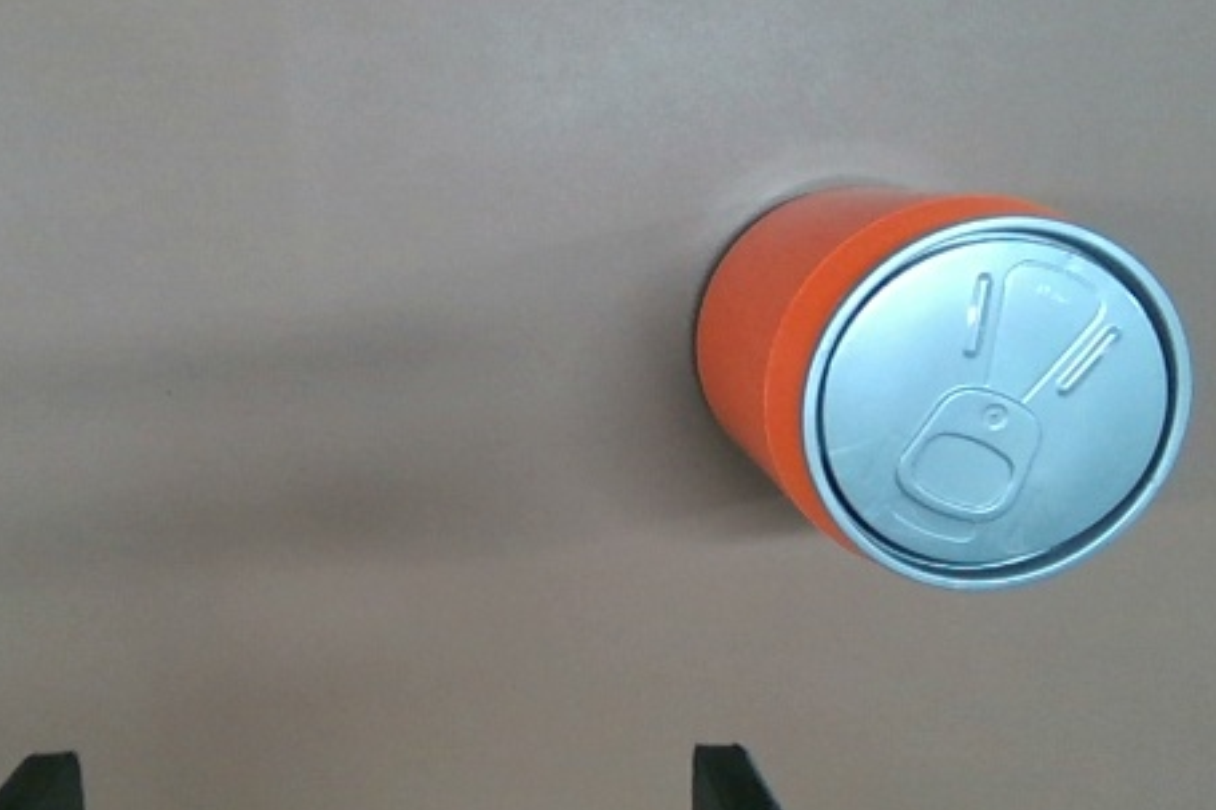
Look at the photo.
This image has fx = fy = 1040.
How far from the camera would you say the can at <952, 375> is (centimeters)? 44.3 centimeters.
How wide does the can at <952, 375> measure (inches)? 6.5 inches.
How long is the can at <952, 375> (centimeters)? 24.5 centimeters.
